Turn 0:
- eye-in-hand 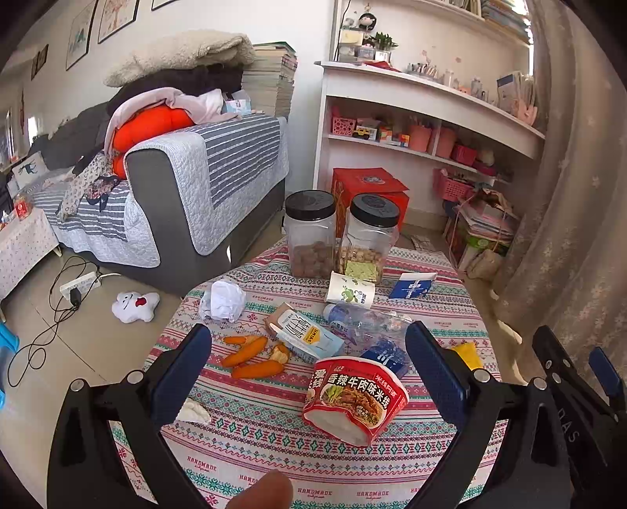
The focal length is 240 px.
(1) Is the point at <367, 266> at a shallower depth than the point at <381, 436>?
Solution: no
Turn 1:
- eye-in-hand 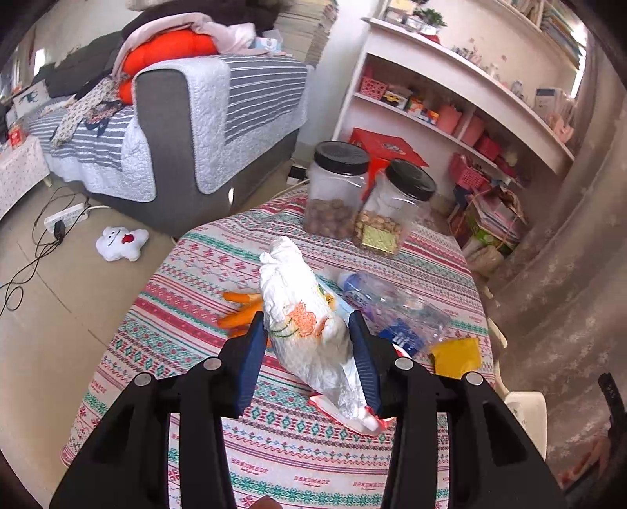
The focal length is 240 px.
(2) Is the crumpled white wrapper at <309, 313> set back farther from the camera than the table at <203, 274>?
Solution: no
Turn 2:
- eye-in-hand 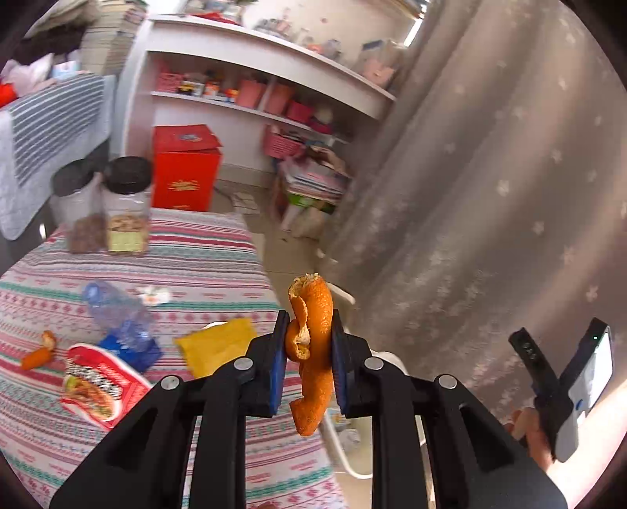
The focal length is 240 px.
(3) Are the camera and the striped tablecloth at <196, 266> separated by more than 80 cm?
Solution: no
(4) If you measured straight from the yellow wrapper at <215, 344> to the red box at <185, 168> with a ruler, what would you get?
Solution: 68.2 cm
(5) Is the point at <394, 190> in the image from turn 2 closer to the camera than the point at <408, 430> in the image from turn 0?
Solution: no
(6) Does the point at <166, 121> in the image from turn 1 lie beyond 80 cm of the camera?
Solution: no
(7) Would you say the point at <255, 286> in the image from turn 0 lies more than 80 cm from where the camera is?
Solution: no
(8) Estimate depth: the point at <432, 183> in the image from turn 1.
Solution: 35.0 cm
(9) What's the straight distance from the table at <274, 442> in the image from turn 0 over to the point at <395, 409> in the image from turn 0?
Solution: 15.4 cm
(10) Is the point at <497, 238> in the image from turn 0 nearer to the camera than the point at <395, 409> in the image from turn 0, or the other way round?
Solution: the point at <395, 409> in the image from turn 0
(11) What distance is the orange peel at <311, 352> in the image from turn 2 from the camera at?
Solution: 10.0 cm
